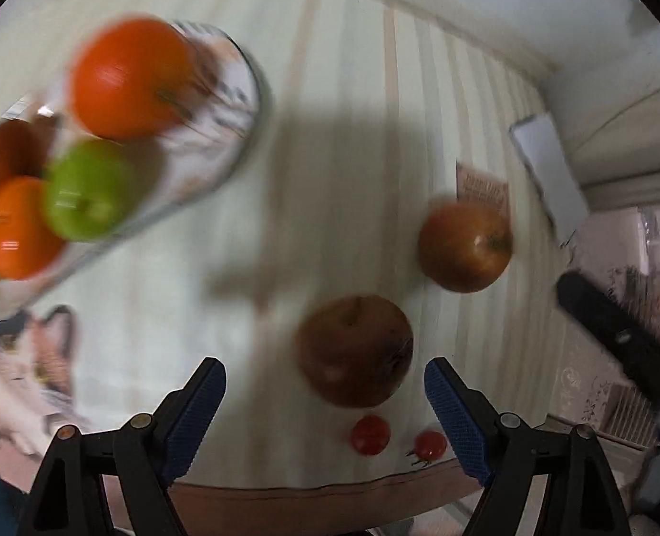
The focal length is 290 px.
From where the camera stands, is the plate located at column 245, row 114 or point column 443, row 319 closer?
the plate located at column 245, row 114

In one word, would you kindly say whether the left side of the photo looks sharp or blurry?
Blurry

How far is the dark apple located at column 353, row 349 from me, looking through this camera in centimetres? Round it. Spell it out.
thirteen centimetres

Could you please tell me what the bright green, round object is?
It looks like a green apple.

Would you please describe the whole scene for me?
A dark gripper with two padded fingers is held over a table with a pale striped covering. Several round fruits or vegetables and two small red items rest on the table, and a patterned plate of colourful fruit sits at the upper left. Some packaging with barcodes is visible on the right.

